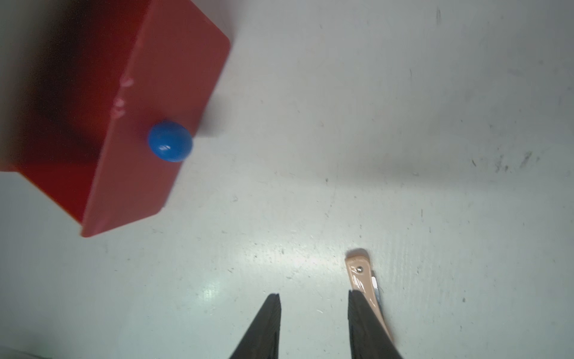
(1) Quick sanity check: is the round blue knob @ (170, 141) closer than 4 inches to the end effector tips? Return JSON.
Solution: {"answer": false}
